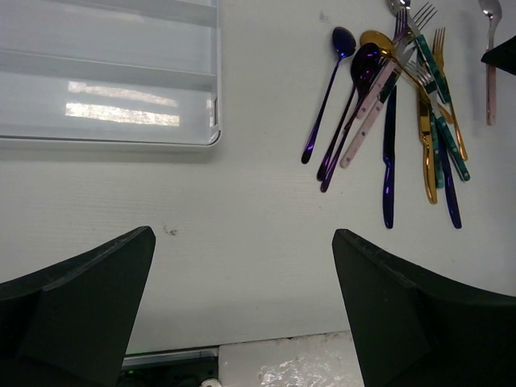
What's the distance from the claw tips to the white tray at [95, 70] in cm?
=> roughly 29.8 centimetres
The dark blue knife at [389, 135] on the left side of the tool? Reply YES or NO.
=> NO
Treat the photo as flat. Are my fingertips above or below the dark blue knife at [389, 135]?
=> below
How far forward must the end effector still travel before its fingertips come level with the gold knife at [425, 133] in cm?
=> roughly 30.0 centimetres
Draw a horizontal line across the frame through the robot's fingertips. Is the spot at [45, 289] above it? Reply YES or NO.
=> NO
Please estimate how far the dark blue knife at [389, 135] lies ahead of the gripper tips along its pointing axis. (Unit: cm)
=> roughly 28.5 centimetres
